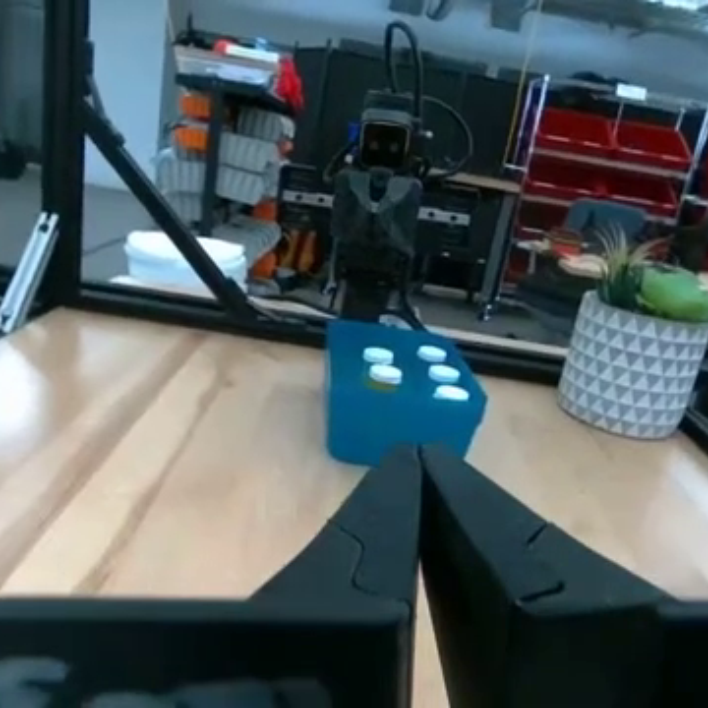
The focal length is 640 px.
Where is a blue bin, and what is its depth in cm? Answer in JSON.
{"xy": [376, 419], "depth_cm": 48.5}
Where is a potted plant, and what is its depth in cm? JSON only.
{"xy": [648, 317], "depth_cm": 60.9}
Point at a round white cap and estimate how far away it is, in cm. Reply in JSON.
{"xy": [447, 374], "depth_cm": 55.0}
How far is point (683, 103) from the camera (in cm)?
426.6
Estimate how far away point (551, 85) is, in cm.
434.0
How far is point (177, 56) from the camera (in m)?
2.683
